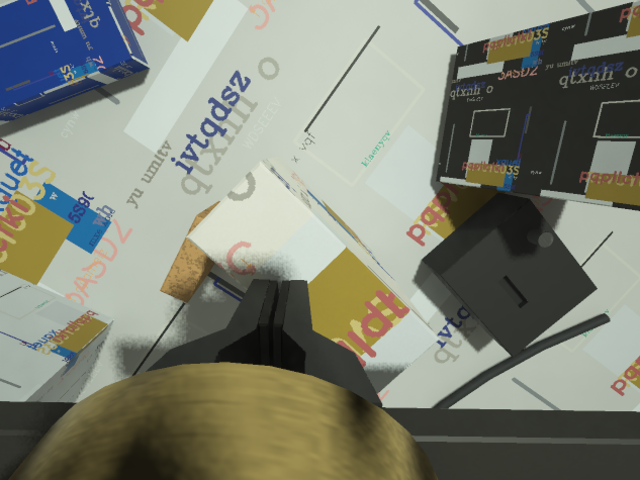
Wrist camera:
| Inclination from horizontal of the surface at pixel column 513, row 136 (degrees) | 65 |
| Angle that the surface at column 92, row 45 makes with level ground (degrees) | 0 |
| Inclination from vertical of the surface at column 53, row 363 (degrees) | 0 |
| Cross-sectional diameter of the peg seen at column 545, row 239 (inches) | 0.3 |
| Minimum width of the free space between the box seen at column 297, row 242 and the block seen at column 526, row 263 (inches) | 1.3 |
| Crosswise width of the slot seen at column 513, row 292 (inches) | 0.2 |
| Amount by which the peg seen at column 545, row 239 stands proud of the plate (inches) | 0.4 |
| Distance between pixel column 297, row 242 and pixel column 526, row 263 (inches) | 5.9 |
